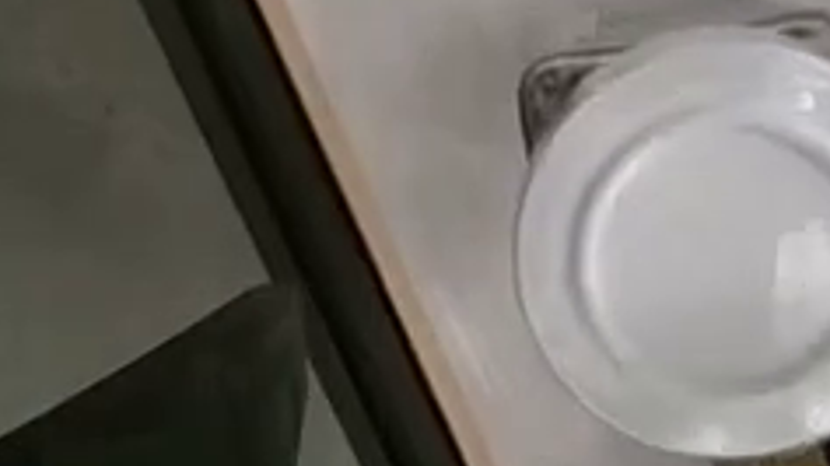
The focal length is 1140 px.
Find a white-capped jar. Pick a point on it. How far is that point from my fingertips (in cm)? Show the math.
Where the fingertips would meet: at (621, 330), depth ~ 10.9 cm
White-capped jar: at (733, 236), depth ~ 14.0 cm
Forward = object depth - fingertip depth = 14.0 - 10.9 = 3.1 cm
Right of the fingertips ~ 1.7 cm
Down from the fingertips ~ -0.6 cm
Distance = sqrt(forward**2 + right**2 + down**2) = sqrt(3.1**2 + 1.7**2 + (-0.6)**2) = 3.6 cm
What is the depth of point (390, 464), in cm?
25.5
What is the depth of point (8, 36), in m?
1.160
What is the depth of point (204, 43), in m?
0.239
